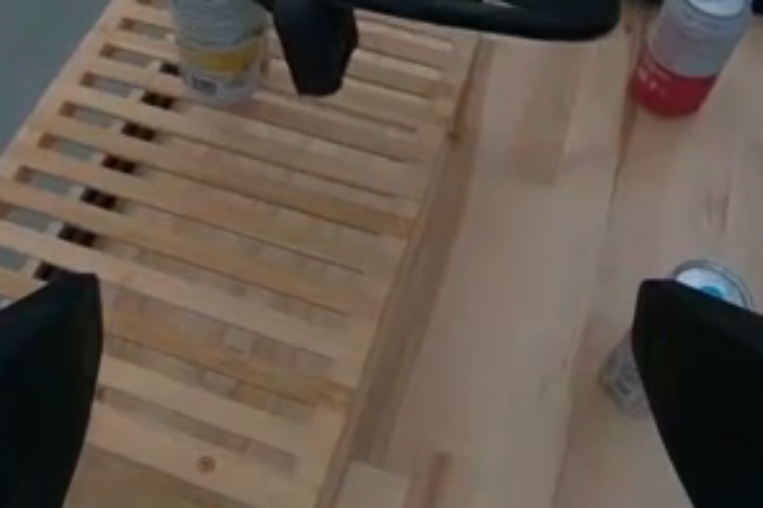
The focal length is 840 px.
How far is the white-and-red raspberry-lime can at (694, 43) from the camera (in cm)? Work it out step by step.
Real span ~ 6.5 cm
Endpoints: (652, 21), (725, 60)
Apparent span = sqrt((725 - 652)**2 + (60 - 21)**2) = 83 px
Distance from the camera = focal length * real span / apparent span = 840 * 6.5 / 83 = 65.8 cm
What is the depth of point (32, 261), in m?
0.47
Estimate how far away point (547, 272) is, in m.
0.65
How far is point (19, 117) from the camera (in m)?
1.79
